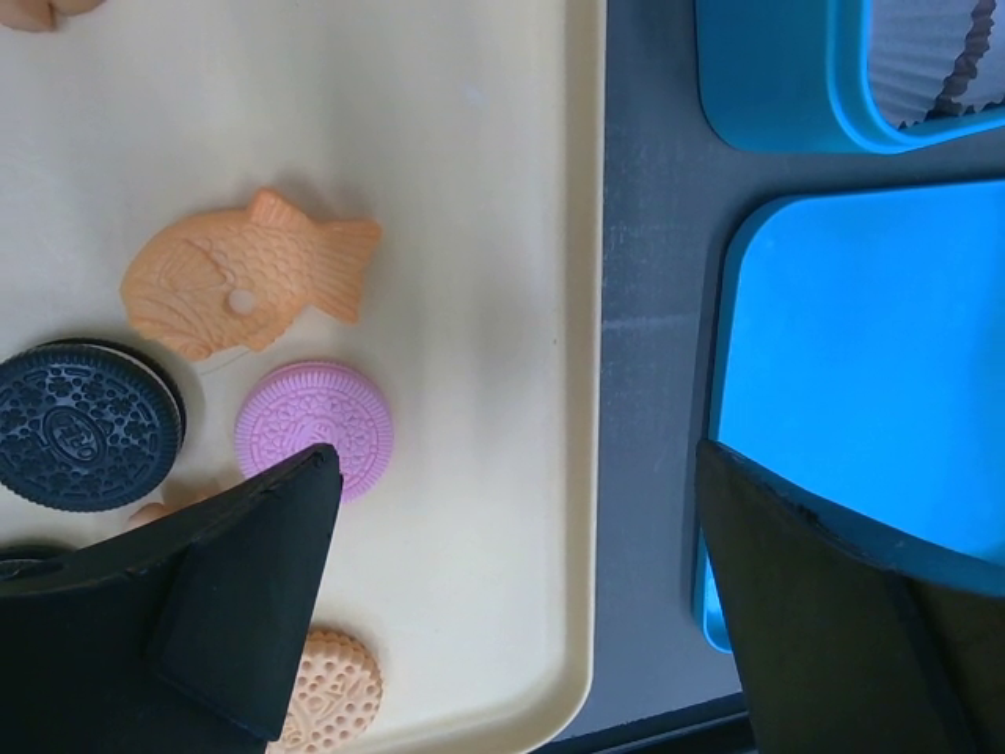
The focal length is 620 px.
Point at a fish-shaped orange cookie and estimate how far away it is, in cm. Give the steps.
Pixel: (222, 281)
Edge pixels: (127, 309), (380, 234)
Apparent span = sqrt((380 - 127)^2 + (309 - 234)^2) = 264 px
Actual span: about 6.3 cm
Depth = focal length * actual span / apparent span = 620 * 6.3 / 264 = 14.8 cm
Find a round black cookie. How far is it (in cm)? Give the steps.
Pixel: (91, 412)
Edge pixels: (92, 341), (92, 511)
Apparent span = 511 - 341 = 170 px
Actual span: about 4.5 cm
Depth = focal length * actual span / apparent span = 620 * 4.5 / 170 = 16.4 cm
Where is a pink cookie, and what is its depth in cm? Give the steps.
Pixel: (311, 401)
Edge pixels: (242, 407), (391, 444)
Apparent span = sqrt((391 - 242)^2 + (444 - 407)^2) = 154 px
Actual span: about 4.3 cm
Depth = focal length * actual span / apparent span = 620 * 4.3 / 154 = 17.3 cm
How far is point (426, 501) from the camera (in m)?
0.201
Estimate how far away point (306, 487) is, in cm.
12.7
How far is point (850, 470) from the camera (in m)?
0.250
